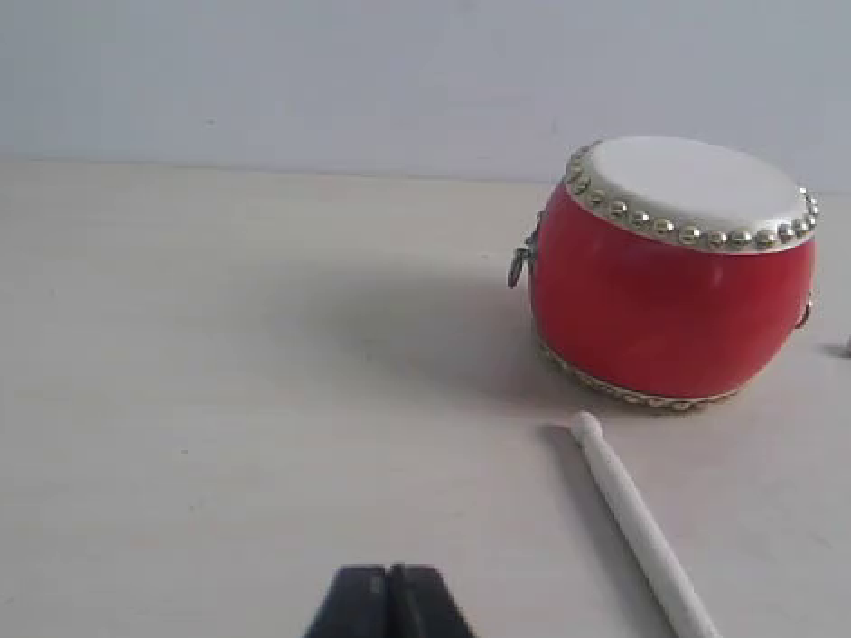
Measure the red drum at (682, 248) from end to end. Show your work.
Physical size ≈ 14.5 cm
Edges: (600, 389), (738, 152)
Apparent size = √((738 − 600)² + (389 − 152)²) = 274 px
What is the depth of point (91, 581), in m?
0.344
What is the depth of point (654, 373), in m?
0.447
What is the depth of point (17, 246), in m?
0.547
